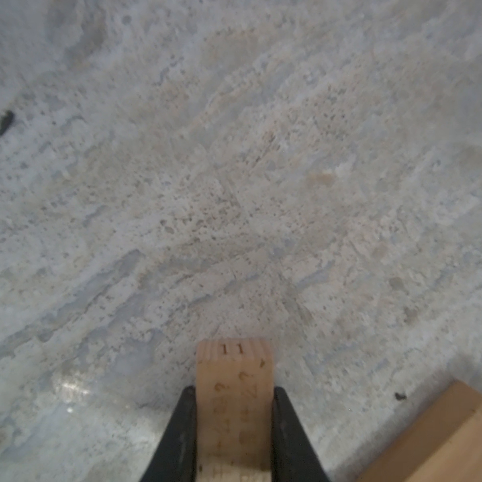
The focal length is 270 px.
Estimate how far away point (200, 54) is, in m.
0.087
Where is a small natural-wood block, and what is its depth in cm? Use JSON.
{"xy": [233, 378], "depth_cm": 8.1}
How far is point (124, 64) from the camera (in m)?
0.085
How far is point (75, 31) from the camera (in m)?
0.082
